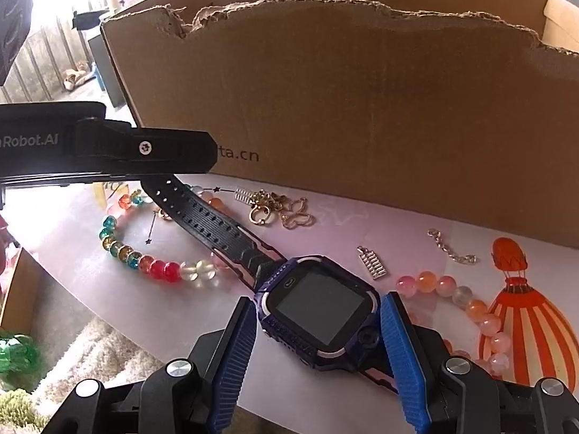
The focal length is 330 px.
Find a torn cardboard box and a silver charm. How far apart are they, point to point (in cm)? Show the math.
Torn cardboard box: pixel (393, 117), depth ≈ 14.4 cm
Silver charm: pixel (371, 263), depth ≈ 17.0 cm
Offset in the image plane ≈ 7.1 cm
Depth offset = 17.0 - 14.4 = 2.6 cm
Total distance = sqrt(offset in the image plane^2 + depth offset^2) = sqrt(7.1^2 + 2.6^2) = 7.6 cm
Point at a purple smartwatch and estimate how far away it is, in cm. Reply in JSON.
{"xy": [319, 313], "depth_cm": 13.9}
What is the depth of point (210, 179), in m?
0.216
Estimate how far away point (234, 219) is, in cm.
19.4
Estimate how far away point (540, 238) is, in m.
0.175
